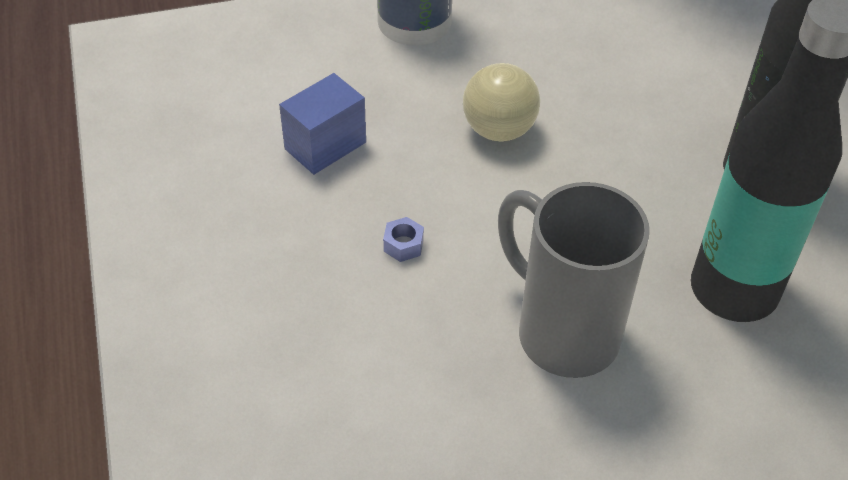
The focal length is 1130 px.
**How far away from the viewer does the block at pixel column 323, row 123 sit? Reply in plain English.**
Somewhere near 78.7 centimetres.

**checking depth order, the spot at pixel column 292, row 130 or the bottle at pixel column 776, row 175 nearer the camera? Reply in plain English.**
The nearer one is the bottle at pixel column 776, row 175.

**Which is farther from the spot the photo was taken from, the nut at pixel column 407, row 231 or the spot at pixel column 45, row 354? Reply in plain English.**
The spot at pixel column 45, row 354.

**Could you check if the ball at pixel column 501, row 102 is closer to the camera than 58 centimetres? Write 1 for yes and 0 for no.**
0

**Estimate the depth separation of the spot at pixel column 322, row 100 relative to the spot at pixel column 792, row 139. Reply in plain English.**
That's about 18.0 centimetres.

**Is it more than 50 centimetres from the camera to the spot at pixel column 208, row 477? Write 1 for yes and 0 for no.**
1

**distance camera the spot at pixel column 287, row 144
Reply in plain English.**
82.3 centimetres or so.

